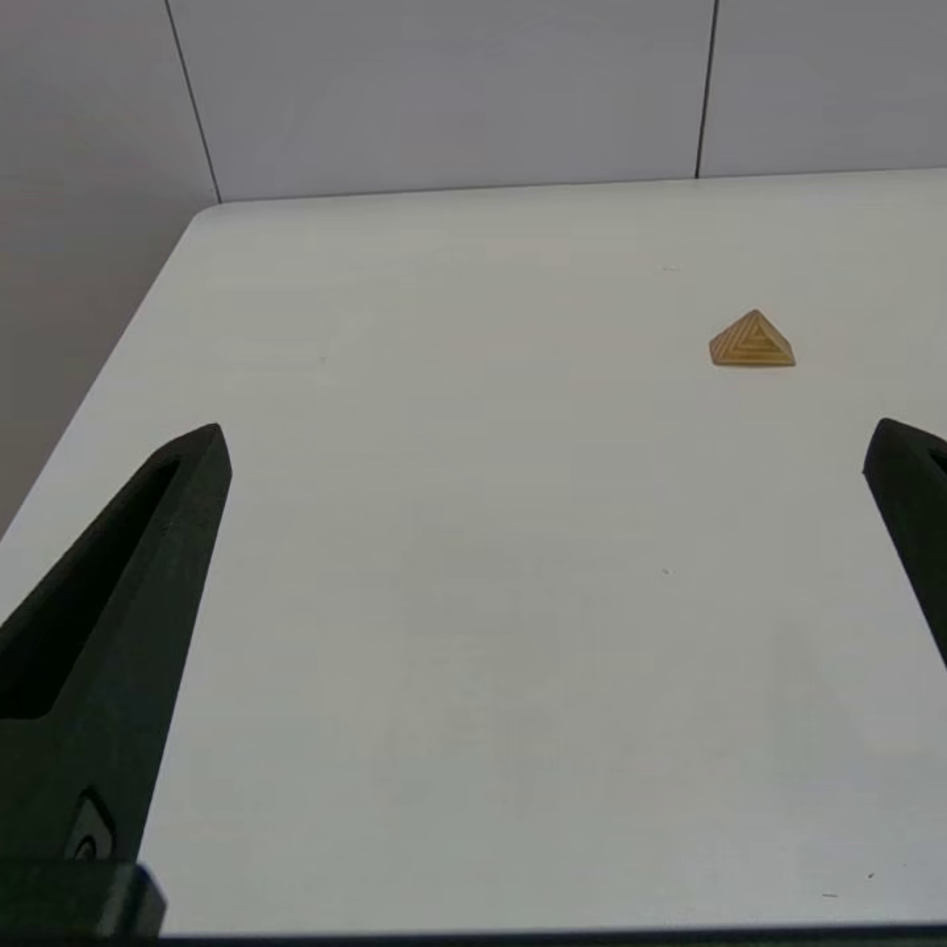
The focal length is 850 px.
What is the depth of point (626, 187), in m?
0.690
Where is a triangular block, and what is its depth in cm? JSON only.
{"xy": [751, 343], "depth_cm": 49.6}
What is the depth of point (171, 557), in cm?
9.4
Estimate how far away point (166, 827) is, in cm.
29.9
